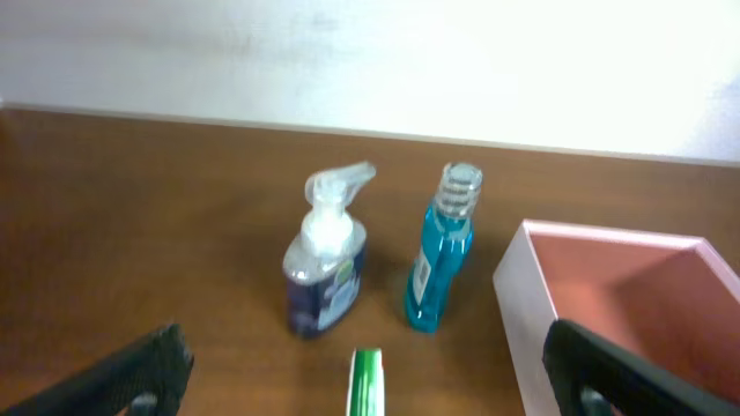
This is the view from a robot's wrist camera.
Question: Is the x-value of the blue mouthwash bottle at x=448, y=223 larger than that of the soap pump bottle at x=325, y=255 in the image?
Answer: Yes.

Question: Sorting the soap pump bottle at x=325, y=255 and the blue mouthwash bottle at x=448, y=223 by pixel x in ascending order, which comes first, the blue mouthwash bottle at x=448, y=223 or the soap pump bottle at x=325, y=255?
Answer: The soap pump bottle.

